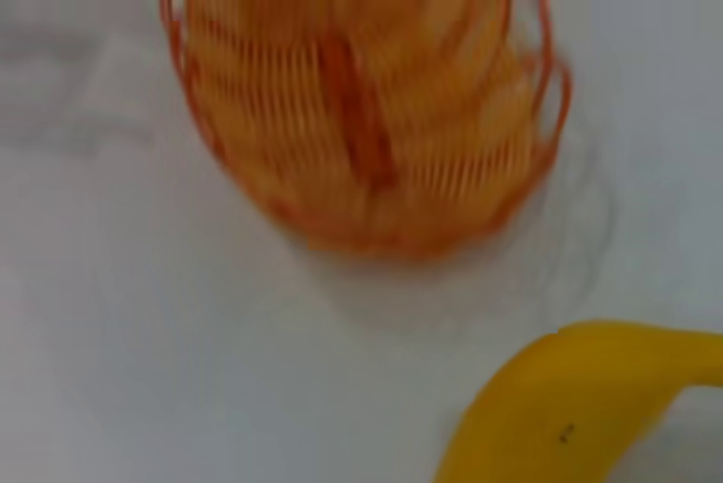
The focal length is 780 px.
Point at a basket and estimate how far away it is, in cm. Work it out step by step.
Pixel: (379, 124)
Edges: (199, 130), (561, 130)
Apparent span = 561 - 199 = 362 px
Physical span ~ 13.0 cm
Depth = focal length * physical span / apparent span = 780 * 13.0 / 362 = 28.0 cm
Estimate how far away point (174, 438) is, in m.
0.255
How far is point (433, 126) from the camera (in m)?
0.296
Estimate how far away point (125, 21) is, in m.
0.341
